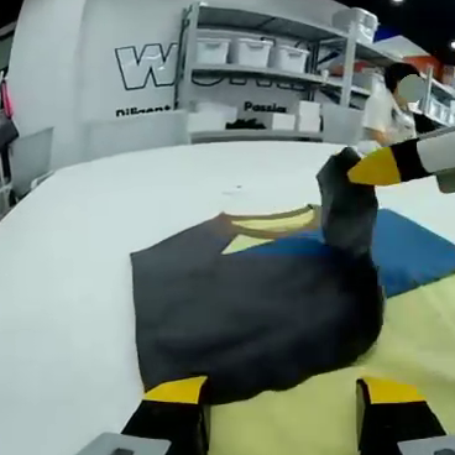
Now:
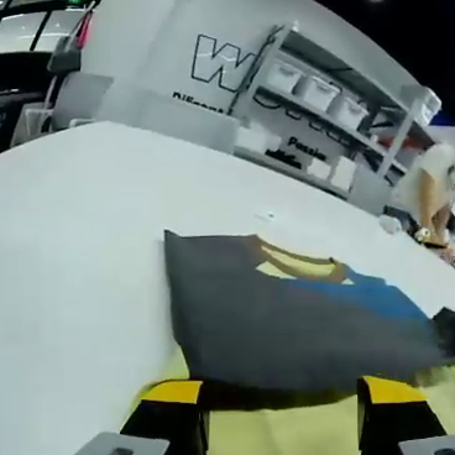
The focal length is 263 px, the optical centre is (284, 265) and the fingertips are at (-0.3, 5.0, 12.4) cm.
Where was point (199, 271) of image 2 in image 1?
[167, 278]
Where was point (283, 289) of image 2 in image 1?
[262, 257]
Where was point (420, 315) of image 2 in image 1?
[423, 232]
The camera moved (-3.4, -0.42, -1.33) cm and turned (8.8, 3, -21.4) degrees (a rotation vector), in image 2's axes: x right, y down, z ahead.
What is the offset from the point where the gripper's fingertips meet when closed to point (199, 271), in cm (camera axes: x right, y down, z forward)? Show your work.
Same point in image 1: (167, 278)
Lens distortion: too large to triangulate
Estimated depth: about 19.8 cm
Right of the camera: about -6.6 cm
Down from the camera: about 0.5 cm
From the fingertips = (right, down, depth) - fingertips = (-6.6, 0.5, 19.8) - (-0.3, 5.0, 12.4) = (-6.3, -4.5, 7.4) cm
Between the fingers? no
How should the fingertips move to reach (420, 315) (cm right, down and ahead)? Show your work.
Same point in image 1: (423, 232)
Lens distortion: too large to triangulate
Estimated depth: about 30.7 cm
Right of the camera: about 18.0 cm
Down from the camera: about 6.7 cm
From the fingertips = (right, down, depth) - fingertips = (18.0, 6.7, 30.7) - (-0.3, 5.0, 12.4) = (18.3, 1.7, 18.3) cm
Between the fingers? no
